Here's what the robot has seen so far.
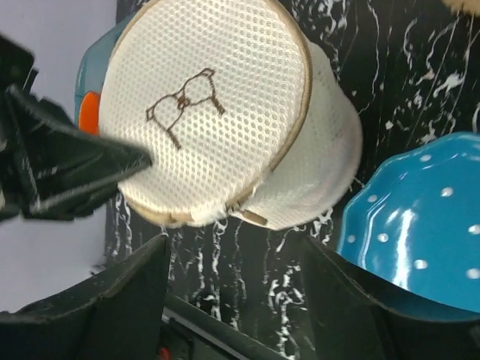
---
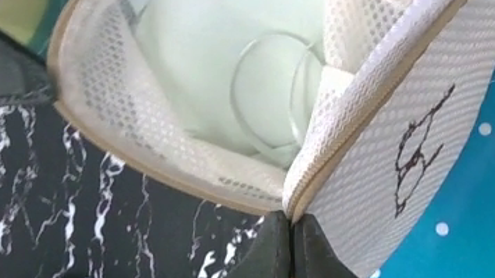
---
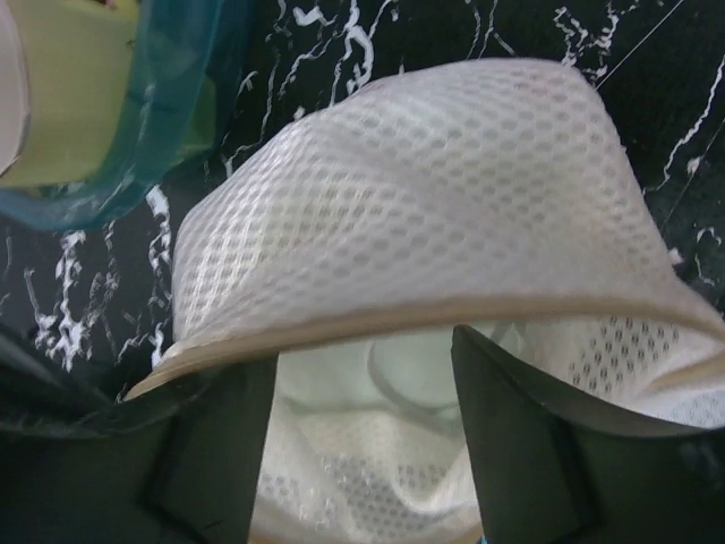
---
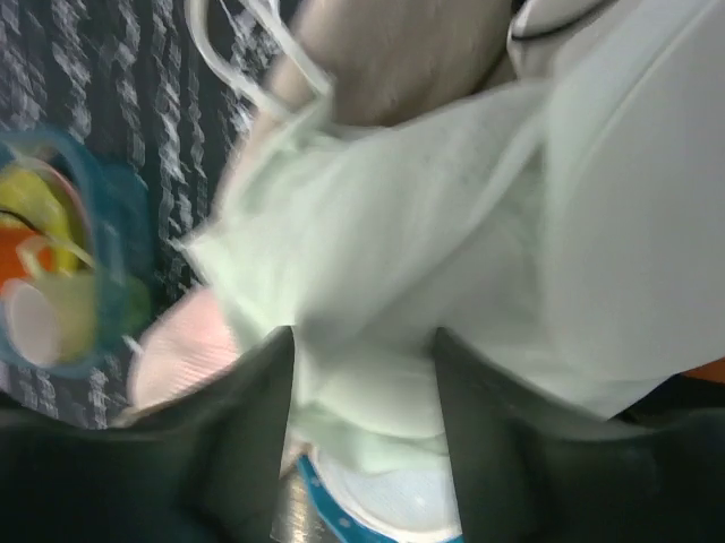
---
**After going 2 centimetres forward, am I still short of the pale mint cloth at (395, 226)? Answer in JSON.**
{"result": true}

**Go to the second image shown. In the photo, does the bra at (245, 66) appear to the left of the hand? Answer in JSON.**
{"result": true}

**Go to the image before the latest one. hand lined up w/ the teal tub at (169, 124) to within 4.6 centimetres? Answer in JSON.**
{"result": false}

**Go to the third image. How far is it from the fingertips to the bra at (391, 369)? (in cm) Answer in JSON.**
{"result_cm": 4.5}

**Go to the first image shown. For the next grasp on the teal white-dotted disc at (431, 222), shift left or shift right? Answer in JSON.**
{"result": "right"}

